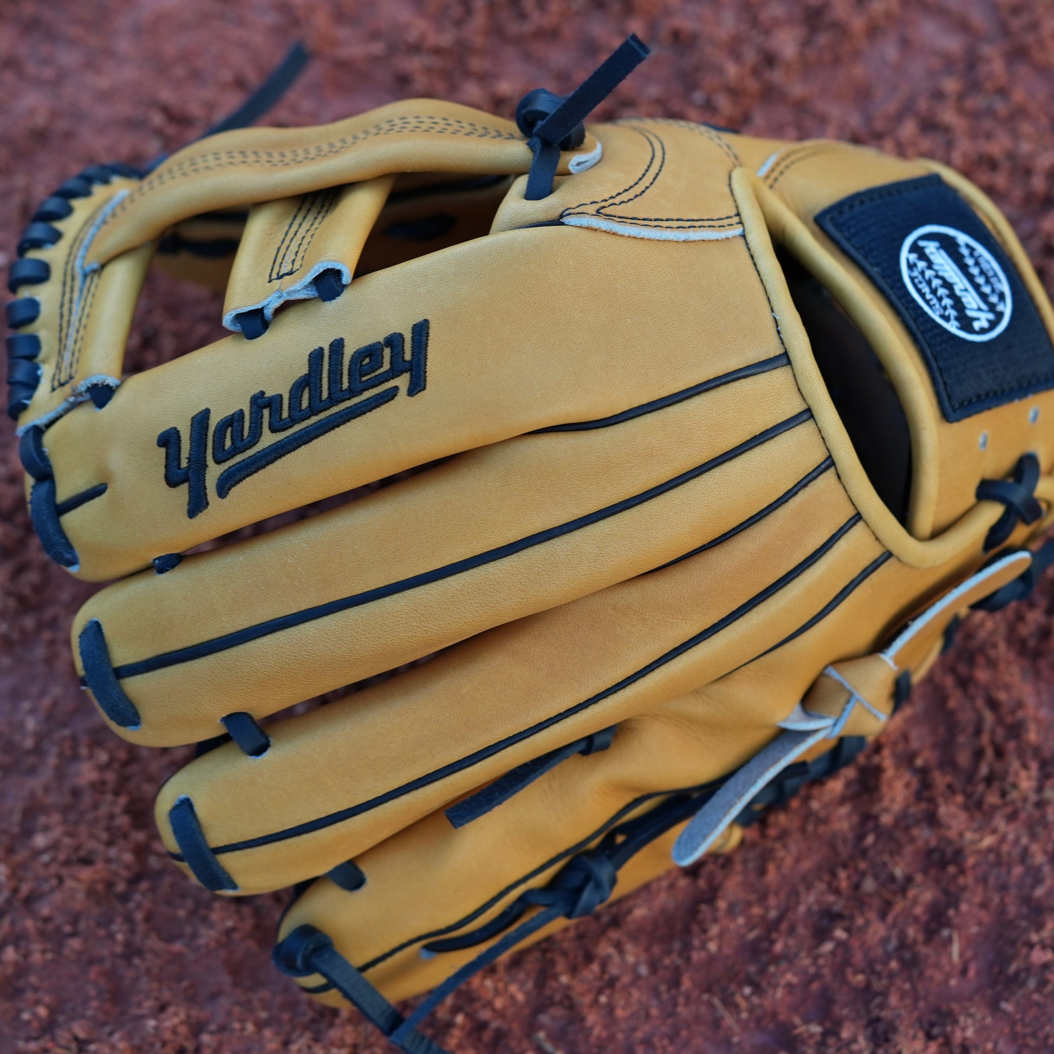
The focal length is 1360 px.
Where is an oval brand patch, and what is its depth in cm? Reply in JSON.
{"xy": [956, 281], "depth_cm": 38.1}
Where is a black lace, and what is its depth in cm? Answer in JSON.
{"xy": [569, 115], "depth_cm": 34.7}
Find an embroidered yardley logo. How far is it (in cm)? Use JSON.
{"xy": [292, 413], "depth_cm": 34.4}
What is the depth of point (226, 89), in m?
0.50
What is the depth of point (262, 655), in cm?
35.3
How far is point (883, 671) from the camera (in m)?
0.38
